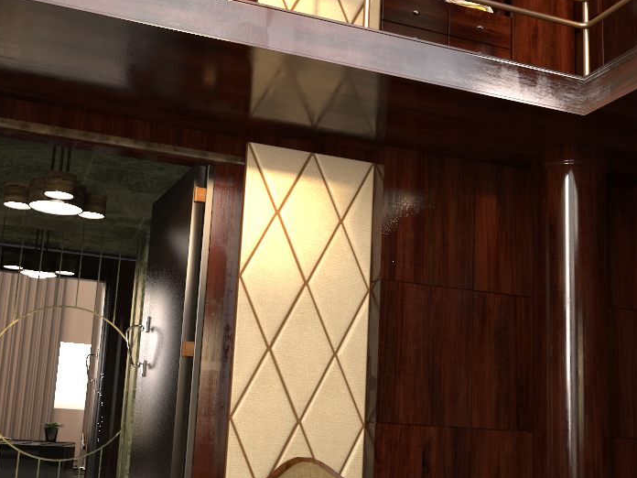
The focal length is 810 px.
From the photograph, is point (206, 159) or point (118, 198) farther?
point (118, 198)

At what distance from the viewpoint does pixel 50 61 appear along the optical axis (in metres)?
2.96

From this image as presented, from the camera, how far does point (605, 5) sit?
4.27 m

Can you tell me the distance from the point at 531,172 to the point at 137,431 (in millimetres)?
2223

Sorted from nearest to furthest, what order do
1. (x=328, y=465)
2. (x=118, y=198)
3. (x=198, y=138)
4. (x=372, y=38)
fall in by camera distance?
1. (x=372, y=38)
2. (x=328, y=465)
3. (x=198, y=138)
4. (x=118, y=198)

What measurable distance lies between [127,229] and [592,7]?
9.59 feet

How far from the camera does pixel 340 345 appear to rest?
3.50 meters

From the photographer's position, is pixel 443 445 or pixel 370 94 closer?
pixel 370 94

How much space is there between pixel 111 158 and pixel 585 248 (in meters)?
2.43

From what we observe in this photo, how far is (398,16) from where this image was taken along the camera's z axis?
13.1 feet

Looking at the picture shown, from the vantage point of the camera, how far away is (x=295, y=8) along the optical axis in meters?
3.73

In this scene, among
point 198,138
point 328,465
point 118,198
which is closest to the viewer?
point 328,465

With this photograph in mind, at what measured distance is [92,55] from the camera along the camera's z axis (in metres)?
2.89

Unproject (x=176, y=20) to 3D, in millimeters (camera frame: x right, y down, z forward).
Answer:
(-472, -721, 2702)

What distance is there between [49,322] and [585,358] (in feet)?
10.3

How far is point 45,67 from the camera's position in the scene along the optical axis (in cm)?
301

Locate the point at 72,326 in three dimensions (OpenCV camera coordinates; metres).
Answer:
(-1.52, 0.54, 4.93)

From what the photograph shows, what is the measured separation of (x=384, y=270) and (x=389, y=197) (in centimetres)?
33

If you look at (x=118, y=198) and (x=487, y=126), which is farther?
(x=118, y=198)

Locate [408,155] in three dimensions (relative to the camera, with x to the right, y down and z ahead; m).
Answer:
(0.40, -0.37, 3.69)

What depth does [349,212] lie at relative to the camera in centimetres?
363

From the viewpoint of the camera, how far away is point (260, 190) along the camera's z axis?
350 centimetres

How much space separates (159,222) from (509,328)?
69.7 inches
